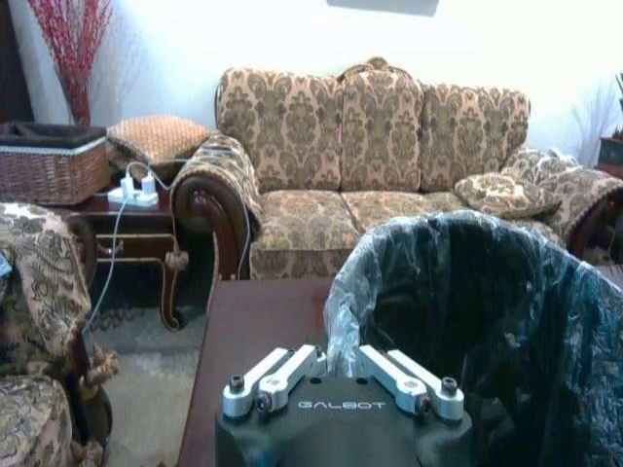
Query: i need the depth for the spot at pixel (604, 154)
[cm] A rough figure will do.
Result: I'd say 242 centimetres.
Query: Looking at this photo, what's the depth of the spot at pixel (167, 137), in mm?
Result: Roughly 1661 millimetres from the viewpoint.
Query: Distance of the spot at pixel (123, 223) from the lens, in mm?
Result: The depth is 1389 millimetres.
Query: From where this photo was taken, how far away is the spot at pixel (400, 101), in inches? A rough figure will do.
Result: About 77 inches from the camera.
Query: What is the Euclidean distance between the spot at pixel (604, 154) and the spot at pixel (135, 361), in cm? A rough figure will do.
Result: My estimate is 333 centimetres.
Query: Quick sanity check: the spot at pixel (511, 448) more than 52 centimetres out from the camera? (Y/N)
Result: N
